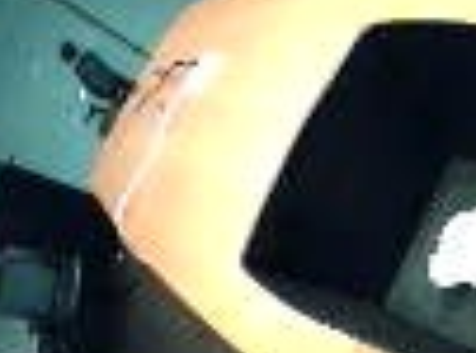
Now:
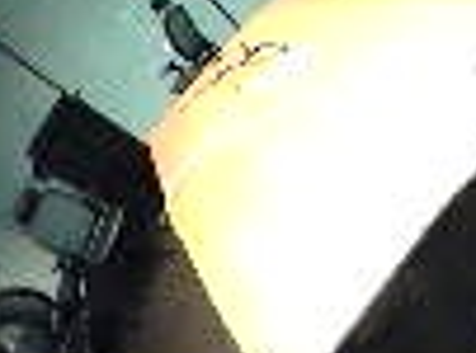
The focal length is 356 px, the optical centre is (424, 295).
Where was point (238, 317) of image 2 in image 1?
[203, 300]
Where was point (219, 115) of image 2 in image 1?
[148, 139]
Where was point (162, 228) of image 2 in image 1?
[122, 262]
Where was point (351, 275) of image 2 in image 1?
hidden
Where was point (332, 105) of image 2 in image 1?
[244, 99]
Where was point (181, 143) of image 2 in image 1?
[119, 176]
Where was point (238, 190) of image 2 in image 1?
[179, 196]
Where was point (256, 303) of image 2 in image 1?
[216, 283]
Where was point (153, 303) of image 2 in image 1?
[131, 340]
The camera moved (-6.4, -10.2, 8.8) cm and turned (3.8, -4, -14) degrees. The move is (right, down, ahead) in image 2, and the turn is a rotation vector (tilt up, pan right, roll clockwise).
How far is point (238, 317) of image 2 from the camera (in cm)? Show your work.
In image 1: (203, 300)
Lens distortion: too large to triangulate
Depth ≈ 69.3 cm
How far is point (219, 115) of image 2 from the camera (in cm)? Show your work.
In image 1: (148, 139)
Lens distortion: too large to triangulate
Depth ≈ 111.3 cm
